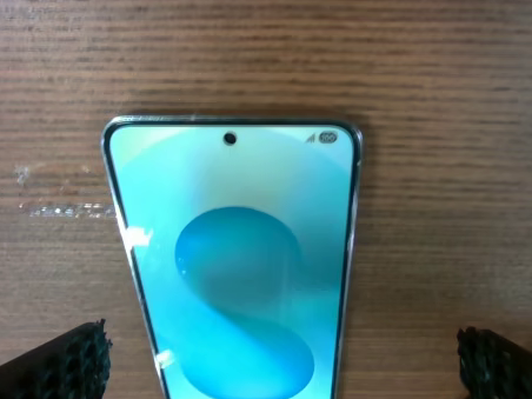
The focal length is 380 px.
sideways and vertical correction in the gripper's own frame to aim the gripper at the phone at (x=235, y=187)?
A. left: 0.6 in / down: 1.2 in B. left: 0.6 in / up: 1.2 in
B
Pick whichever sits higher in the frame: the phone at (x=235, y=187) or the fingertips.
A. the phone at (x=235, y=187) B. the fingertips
A
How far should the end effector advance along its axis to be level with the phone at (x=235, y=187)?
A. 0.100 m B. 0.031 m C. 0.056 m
B
